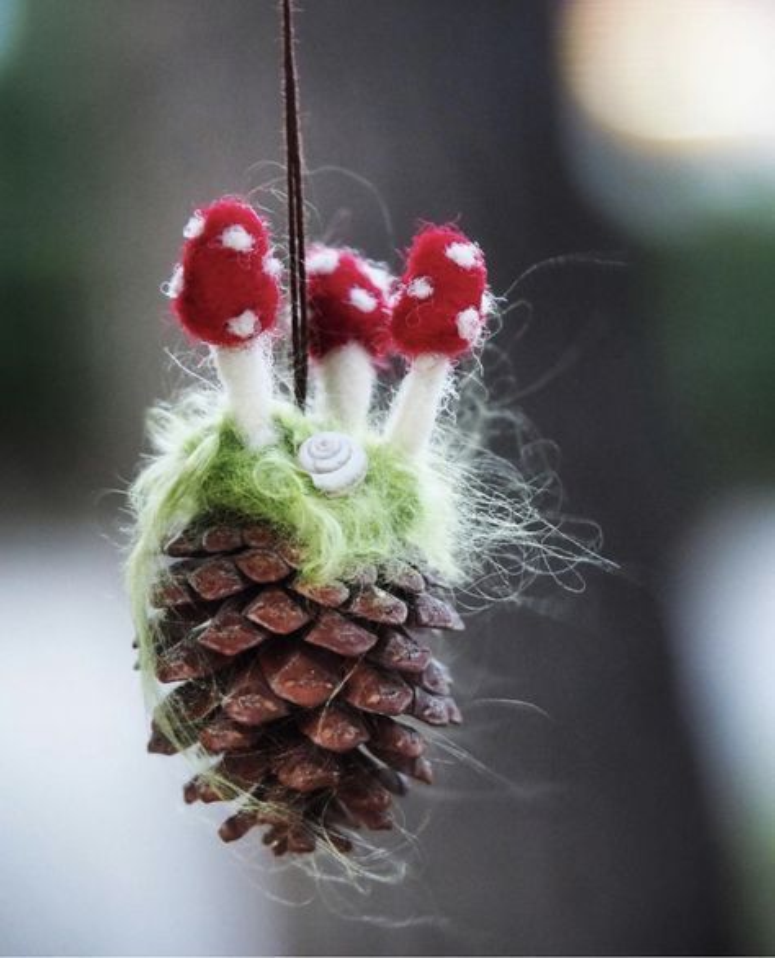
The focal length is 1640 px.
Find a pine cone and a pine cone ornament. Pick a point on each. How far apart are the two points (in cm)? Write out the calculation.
Pine cone: at (296, 684), depth ≈ 26.2 cm
Pine cone ornament: at (314, 532), depth ≈ 26.6 cm
Difference in the image plane ≈ 2.4 cm
Depth difference = 26.6 − 26.2 = 0.4 cm
Straight-line distance = √(difference in the image plane² + depth difference²) = √(2.4² + 0.4²) = 2.4 cm
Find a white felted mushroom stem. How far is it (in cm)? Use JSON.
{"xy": [249, 388], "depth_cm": 27.4}
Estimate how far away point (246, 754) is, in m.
0.272
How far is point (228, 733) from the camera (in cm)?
26.5
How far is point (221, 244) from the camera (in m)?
0.263
